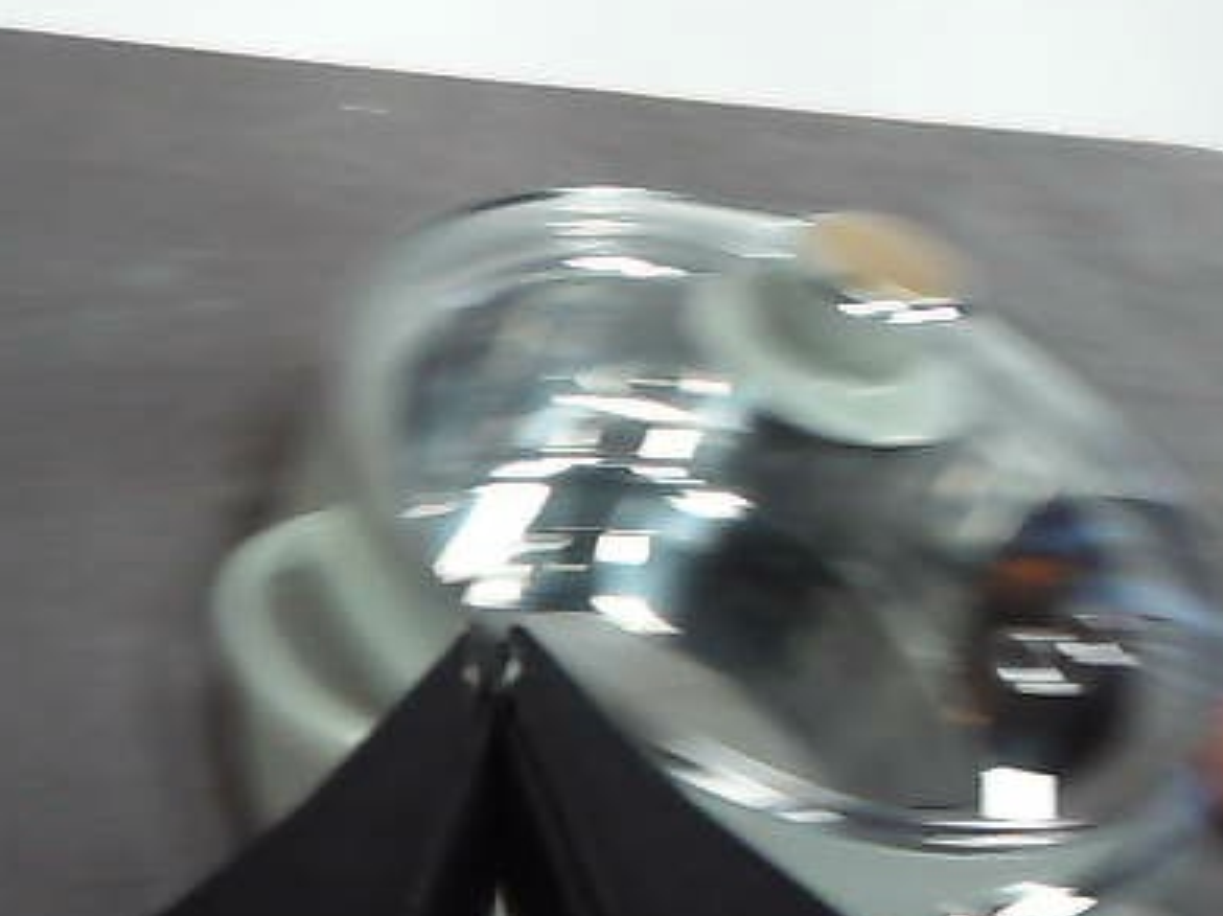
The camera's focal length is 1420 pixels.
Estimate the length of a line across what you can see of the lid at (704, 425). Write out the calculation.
Real span ≈ 22.8 cm
Edge pixels: (445, 220), (1161, 787)
Span in the image = √((1161 - 445)² + (787 - 220)²) = 913 px
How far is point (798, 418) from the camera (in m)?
0.322
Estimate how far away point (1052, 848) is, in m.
0.289
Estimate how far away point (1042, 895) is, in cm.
29.0
